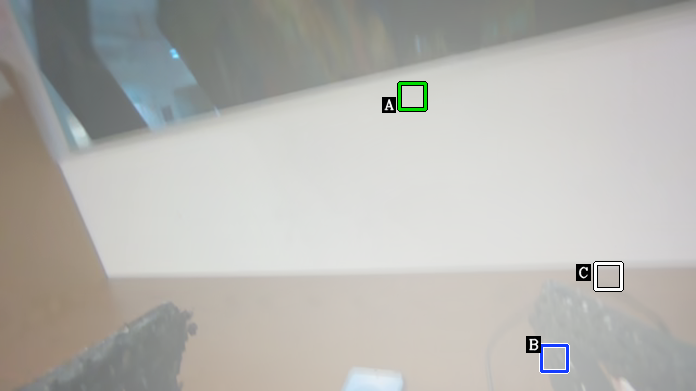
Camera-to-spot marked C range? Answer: 55.0 cm
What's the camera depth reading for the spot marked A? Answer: 59.5 cm
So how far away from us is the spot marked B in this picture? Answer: 7.7 cm
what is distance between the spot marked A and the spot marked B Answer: 56.0 cm
